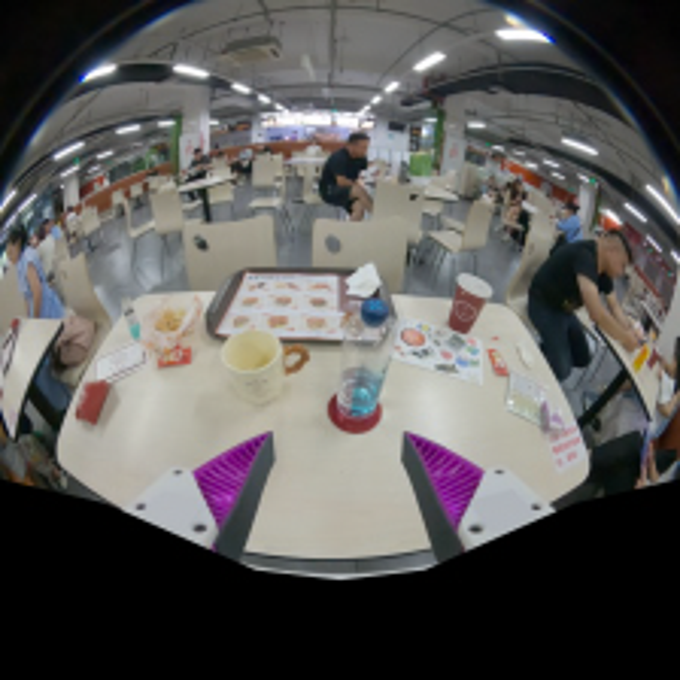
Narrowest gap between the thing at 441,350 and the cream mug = 0.204 meters
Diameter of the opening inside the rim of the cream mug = 0.086 meters
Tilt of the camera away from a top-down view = 46°
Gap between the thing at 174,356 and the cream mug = 0.127 meters
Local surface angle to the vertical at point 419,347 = 89°
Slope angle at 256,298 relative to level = 4°
